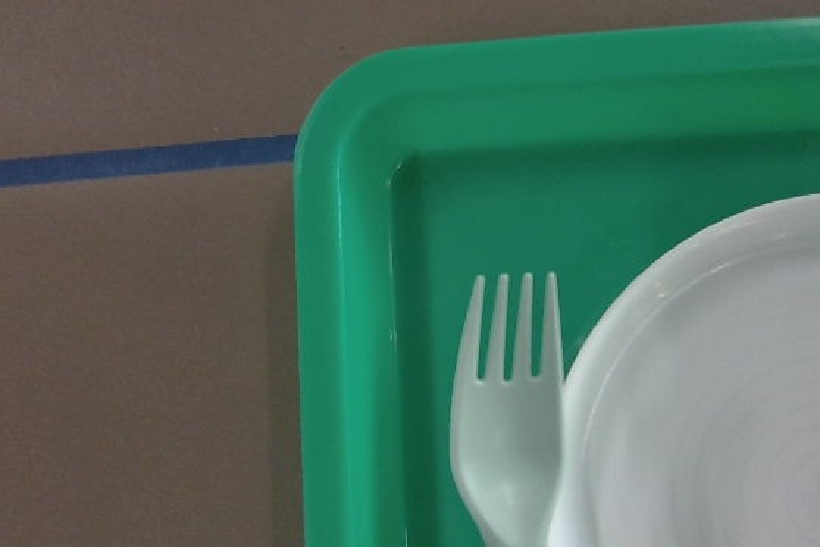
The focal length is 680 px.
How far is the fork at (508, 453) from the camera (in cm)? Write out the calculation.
Real span ≈ 2.4 cm
Edges: (450, 453), (562, 453)
Apparent span = 562 - 450 = 112 px
Distance from the camera = focal length × real span / apparent span = 680 × 2.4 / 112 = 14.6 cm
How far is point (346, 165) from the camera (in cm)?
20.7
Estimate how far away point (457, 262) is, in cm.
22.7
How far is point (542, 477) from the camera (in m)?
0.14
